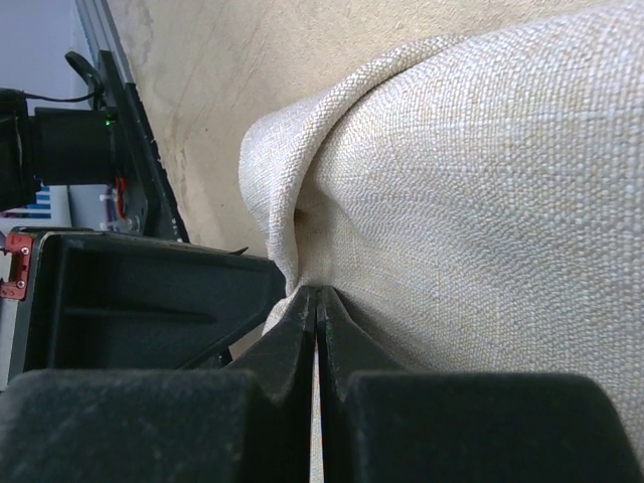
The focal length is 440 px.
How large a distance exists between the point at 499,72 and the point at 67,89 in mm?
700

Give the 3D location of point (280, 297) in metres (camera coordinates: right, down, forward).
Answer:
(-0.015, 0.020, 0.156)

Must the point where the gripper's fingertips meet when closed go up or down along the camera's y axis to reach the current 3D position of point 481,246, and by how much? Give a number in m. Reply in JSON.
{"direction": "up", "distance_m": 0.017}

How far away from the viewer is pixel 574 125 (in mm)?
68

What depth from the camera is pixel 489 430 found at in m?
0.03

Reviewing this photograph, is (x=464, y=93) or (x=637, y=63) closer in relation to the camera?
(x=637, y=63)

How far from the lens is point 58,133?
1.095ft

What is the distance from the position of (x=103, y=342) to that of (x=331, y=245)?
8.8 cm

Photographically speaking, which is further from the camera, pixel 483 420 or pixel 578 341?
pixel 578 341

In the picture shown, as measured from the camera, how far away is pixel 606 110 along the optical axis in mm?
64

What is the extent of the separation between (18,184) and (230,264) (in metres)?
0.26

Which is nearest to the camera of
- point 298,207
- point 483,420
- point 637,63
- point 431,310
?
point 483,420

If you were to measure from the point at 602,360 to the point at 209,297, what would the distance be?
119mm

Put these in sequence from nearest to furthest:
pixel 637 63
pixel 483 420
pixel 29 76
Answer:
pixel 483 420 < pixel 637 63 < pixel 29 76

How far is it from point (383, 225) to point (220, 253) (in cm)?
7.0

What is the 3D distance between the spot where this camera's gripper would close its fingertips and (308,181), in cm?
4.2

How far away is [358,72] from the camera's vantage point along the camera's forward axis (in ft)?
0.34

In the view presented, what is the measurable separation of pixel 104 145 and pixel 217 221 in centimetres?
17.6

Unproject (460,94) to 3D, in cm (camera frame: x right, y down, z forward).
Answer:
(2.6, -2.8, 8.2)

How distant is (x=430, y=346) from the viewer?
11.5 centimetres

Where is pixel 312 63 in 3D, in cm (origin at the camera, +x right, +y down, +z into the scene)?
(-0.3, -6.2, 15.3)

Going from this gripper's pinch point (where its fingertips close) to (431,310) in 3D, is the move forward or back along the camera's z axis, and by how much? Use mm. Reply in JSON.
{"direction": "back", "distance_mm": 38}

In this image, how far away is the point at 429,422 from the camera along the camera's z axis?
0.03 meters

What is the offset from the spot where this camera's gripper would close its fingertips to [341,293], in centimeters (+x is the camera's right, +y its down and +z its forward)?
(0.8, -0.1, -0.8)

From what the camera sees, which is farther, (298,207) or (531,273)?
(298,207)

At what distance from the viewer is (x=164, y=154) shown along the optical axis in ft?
1.02

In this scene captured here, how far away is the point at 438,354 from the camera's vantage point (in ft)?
0.37
